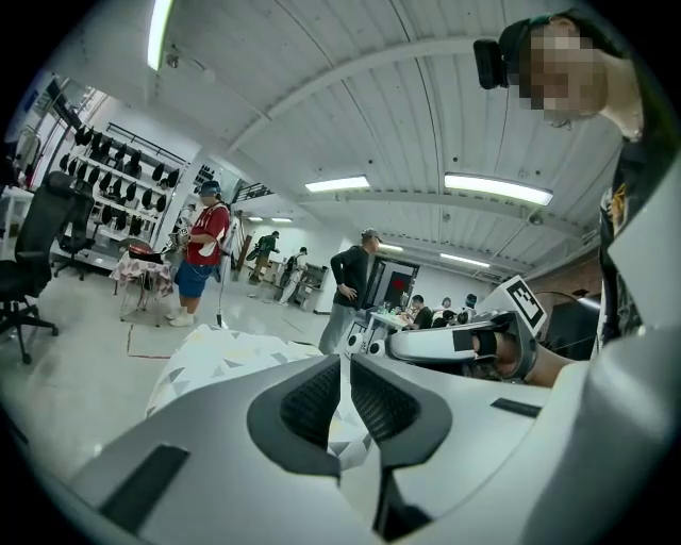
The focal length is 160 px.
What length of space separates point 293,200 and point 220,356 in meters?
4.197

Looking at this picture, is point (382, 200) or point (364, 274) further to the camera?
point (382, 200)

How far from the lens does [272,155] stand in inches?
100.25

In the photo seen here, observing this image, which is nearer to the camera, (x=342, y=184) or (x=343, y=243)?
(x=342, y=184)

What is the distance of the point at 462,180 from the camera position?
1357mm

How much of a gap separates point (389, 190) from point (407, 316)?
2293 mm

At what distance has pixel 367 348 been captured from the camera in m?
2.418

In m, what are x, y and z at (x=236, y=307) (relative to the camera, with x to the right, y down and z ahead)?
(-2.070, 0.640, 2.758)

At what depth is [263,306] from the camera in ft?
11.279

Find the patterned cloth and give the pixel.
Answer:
(338,434)

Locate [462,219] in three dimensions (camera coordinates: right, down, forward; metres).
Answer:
(2.238, -1.027, 2.543)

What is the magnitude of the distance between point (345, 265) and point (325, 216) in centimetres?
378.1

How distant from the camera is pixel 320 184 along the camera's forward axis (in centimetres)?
244.7

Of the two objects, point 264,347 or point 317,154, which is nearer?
point 264,347

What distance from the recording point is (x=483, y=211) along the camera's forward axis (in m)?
1.810

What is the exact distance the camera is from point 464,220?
253.3 cm

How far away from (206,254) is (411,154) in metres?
2.698

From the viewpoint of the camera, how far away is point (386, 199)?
2.671m
